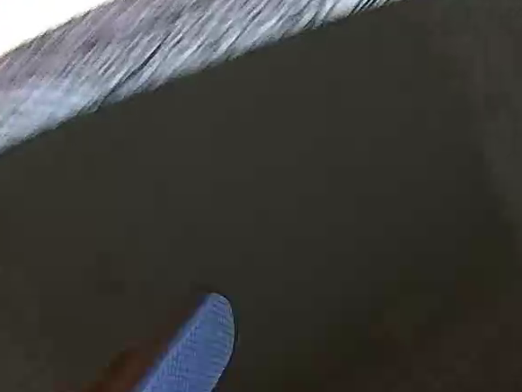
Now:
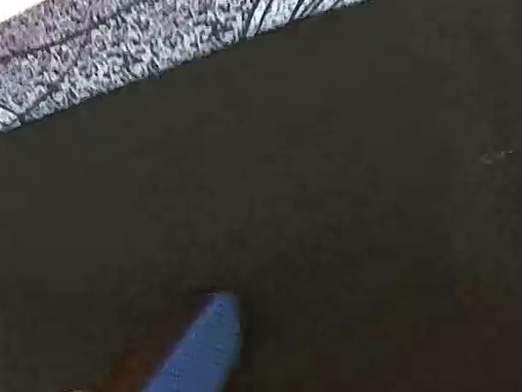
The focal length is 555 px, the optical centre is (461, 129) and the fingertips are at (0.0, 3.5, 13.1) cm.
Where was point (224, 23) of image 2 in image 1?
[291, 14]
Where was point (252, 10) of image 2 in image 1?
[316, 3]
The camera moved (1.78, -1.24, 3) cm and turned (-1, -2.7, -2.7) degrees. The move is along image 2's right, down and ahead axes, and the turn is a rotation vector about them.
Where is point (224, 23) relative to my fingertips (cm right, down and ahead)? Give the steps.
Match in image 1: (291, 14)
Lens distortion: too large to triangulate
Depth by eye ≈ 13.6 cm
Right of the camera ≈ -6.3 cm
Down from the camera ≈ -2.8 cm
Offset = (right, down, depth) - fingertips = (-6.3, -2.8, 13.6) - (0.0, 3.5, 13.1) = (-6.3, -6.3, 0.5) cm
Between the fingers? no
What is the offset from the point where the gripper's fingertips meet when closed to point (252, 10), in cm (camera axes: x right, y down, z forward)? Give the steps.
Match in image 1: (316, 3)
Lens distortion: too large to triangulate
Depth by eye ≈ 13.7 cm
Right of the camera ≈ -5.5 cm
Down from the camera ≈ -3.1 cm
Offset = (right, down, depth) - fingertips = (-5.5, -3.1, 13.7) - (0.0, 3.5, 13.1) = (-5.5, -6.6, 0.6) cm
Between the fingers? no
